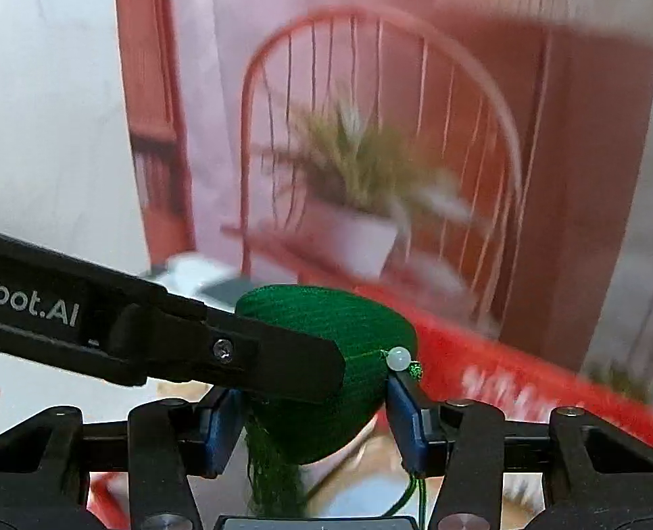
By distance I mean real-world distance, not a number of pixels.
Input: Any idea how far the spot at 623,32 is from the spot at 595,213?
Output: About 17.8 centimeters, straight-line.
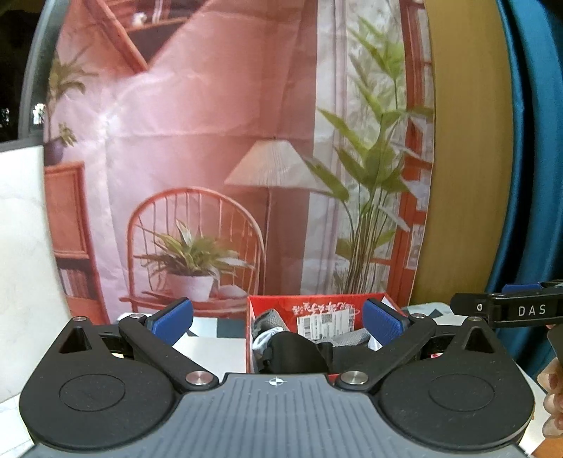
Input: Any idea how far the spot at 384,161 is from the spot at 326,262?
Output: About 34.2 centimeters, straight-line.
